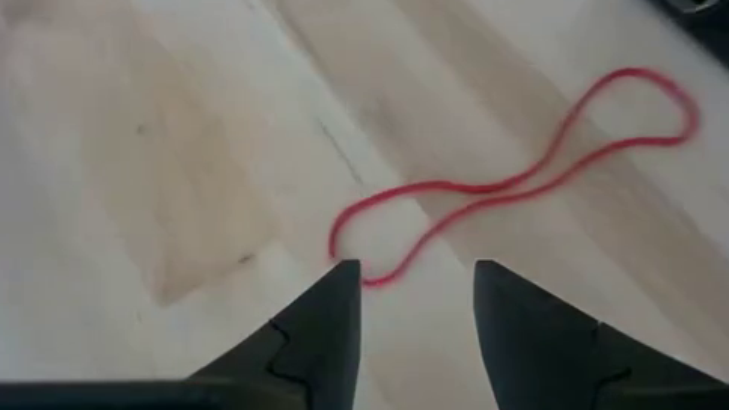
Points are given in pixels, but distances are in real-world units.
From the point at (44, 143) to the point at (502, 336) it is 17.1 cm.
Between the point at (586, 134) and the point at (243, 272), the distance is 13.5 cm.
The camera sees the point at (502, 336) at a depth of 8.8 cm.
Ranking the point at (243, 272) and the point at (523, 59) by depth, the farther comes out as the point at (523, 59).
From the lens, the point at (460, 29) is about 19.8 cm away.
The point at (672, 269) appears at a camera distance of 16.5 cm.
